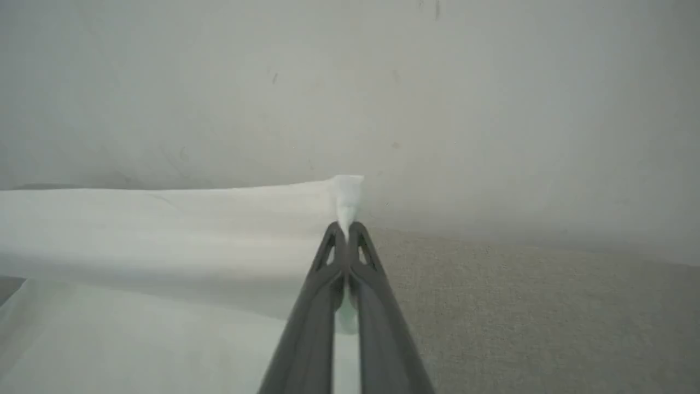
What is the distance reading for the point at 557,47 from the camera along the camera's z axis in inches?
9.91

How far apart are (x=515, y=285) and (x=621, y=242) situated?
31.5cm

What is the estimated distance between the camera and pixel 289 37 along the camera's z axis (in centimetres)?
29.0

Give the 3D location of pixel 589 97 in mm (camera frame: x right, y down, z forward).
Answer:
(259, -106, 278)

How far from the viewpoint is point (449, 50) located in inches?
10.70

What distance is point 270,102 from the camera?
1.150 feet

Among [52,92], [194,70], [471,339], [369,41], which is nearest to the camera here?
[471,339]

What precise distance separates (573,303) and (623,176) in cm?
21.6

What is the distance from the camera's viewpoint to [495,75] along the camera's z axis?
0.280 metres

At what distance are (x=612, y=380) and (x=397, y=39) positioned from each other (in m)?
0.346

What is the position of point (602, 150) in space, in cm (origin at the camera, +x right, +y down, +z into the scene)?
(31.0, -5.5, 31.6)

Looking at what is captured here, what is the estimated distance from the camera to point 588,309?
238mm

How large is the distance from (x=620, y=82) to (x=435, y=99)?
7.28 inches

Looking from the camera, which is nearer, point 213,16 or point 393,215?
point 213,16

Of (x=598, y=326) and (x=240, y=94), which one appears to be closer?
(x=598, y=326)

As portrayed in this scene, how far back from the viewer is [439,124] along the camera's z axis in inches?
13.04

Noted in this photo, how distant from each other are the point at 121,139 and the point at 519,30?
59.0 cm

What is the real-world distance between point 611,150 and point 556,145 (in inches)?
2.61

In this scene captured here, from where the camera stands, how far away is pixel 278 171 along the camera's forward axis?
434mm

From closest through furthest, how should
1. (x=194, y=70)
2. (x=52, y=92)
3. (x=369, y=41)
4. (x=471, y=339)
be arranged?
(x=471, y=339)
(x=369, y=41)
(x=194, y=70)
(x=52, y=92)

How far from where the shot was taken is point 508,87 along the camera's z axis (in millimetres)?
286

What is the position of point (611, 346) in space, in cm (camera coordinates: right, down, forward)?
(21.8, 12.5, 21.0)

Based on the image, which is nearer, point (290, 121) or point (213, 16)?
point (213, 16)
